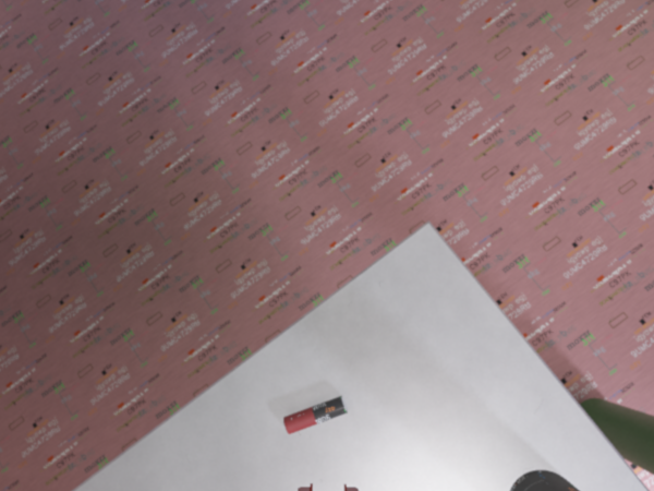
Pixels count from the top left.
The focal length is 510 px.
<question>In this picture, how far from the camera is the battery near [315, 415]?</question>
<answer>40 cm.</answer>
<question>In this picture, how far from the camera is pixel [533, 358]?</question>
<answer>40 cm.</answer>
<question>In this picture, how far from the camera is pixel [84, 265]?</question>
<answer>129 cm.</answer>
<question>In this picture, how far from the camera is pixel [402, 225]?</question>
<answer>121 cm.</answer>
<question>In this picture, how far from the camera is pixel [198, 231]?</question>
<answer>127 cm.</answer>
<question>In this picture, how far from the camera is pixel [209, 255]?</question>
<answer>125 cm.</answer>
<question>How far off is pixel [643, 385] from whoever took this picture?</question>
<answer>109 cm.</answer>
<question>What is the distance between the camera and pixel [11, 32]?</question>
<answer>144 cm.</answer>
